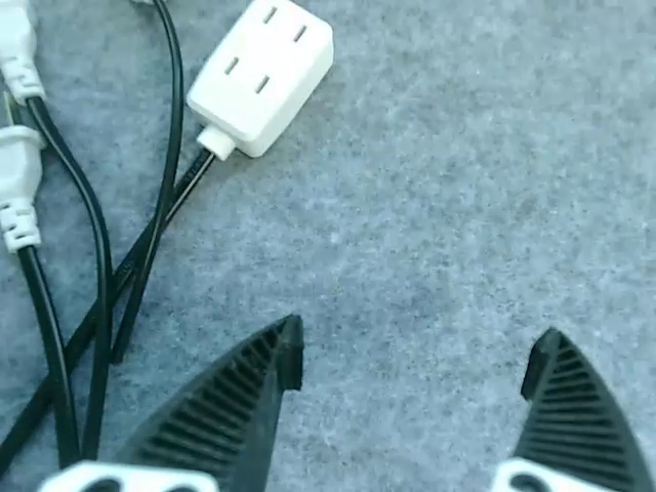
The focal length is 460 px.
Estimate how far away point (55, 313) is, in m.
0.145
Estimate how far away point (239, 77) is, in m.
0.147
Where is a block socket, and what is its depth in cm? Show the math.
Location: (261, 77)
Edges: (222, 41), (304, 102)
Size in the image = √((304 - 222)² + (102 - 41)²) = 102 px
Actual size ≈ 3.2 cm
Distance from the camera = focal length · actual size / size in the image = 460 · 3.2 / 102 = 14.4 cm
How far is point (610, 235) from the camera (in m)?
0.160
